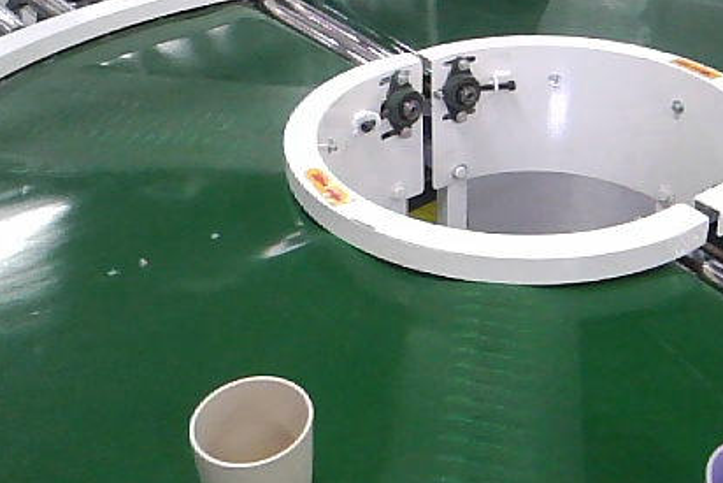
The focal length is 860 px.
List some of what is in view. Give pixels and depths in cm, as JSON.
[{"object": "green circular conveyor belt", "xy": [86, 246], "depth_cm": 93.3}, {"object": "white inner conveyor ring", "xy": [493, 158], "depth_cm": 142.7}]
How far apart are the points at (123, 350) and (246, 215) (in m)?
0.23
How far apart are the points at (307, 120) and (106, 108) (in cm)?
35.0
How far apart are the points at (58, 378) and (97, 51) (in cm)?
83.5
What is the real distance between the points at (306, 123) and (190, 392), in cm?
43.7
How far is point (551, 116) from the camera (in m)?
1.40
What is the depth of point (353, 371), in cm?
75.5
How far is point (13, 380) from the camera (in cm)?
74.6
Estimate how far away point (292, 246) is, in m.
0.92
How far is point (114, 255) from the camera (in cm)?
91.9
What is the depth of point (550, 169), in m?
1.44
